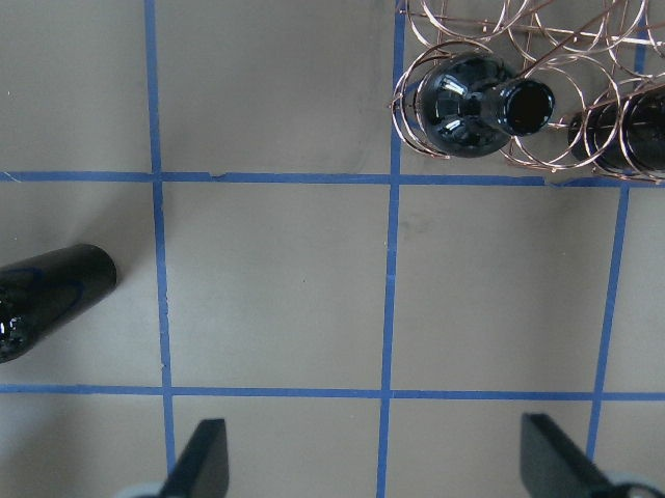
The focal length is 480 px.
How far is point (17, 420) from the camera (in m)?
0.55
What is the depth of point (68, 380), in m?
0.54
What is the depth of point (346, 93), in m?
0.47
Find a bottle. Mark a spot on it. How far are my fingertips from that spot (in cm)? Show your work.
Where the fingertips would meet: at (371, 426), depth ≈ 16.0 cm
Bottle: at (49, 287), depth ≈ 39.8 cm
Ahead = object depth − fingertip depth = 39.8 − 16.0 = 23.8 cm
Right of the fingertips ≈ -25.2 cm
Down from the fingertips ≈ -2.5 cm
Straight-line distance = √(ahead² + right² + down²) = √(23.8² + (-25.2)² + (-2.5)²) = 34.8 cm
